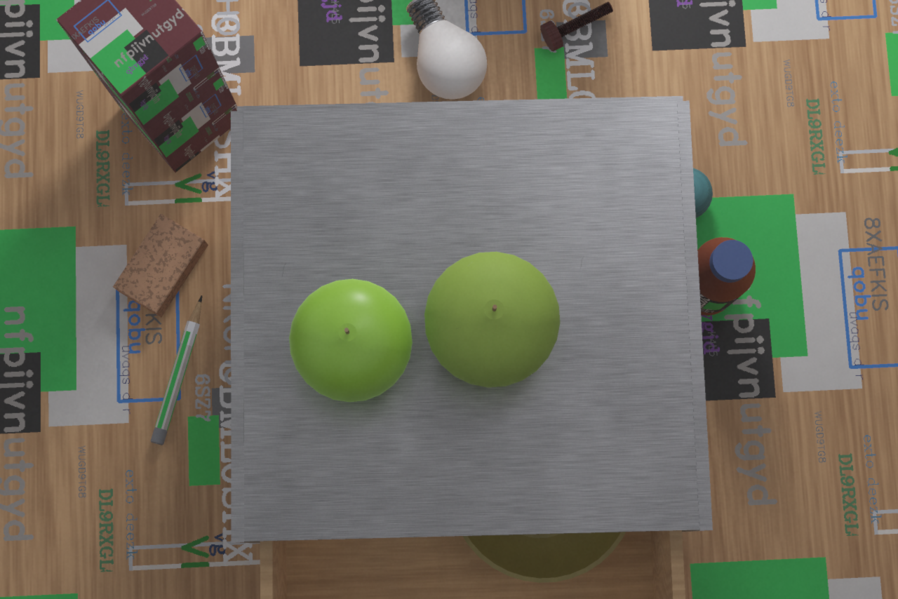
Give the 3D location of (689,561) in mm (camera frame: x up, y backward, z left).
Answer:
(-207, -1169, -190)

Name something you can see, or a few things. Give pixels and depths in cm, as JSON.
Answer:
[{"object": "bottle", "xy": [723, 273], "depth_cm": 109.3}, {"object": "bolt", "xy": [565, 29], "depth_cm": 122.5}]

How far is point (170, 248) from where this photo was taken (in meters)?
1.185

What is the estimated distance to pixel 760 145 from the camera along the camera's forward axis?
48.25 inches

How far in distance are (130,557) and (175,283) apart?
220mm

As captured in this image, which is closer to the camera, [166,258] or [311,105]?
[311,105]

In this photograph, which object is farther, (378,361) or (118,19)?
(118,19)

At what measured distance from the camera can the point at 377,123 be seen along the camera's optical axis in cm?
96.7

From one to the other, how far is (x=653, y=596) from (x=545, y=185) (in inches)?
11.90

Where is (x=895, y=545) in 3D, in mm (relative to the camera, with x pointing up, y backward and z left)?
(-195, -1172, -354)

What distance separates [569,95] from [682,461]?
0.408m

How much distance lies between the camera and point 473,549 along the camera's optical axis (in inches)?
39.48

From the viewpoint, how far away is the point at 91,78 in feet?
4.043

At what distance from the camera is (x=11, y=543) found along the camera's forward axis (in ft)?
3.834

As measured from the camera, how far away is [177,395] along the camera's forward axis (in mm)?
1183

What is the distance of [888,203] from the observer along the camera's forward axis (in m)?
1.218

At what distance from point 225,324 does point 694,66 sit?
44.4 centimetres

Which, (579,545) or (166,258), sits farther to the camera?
(166,258)
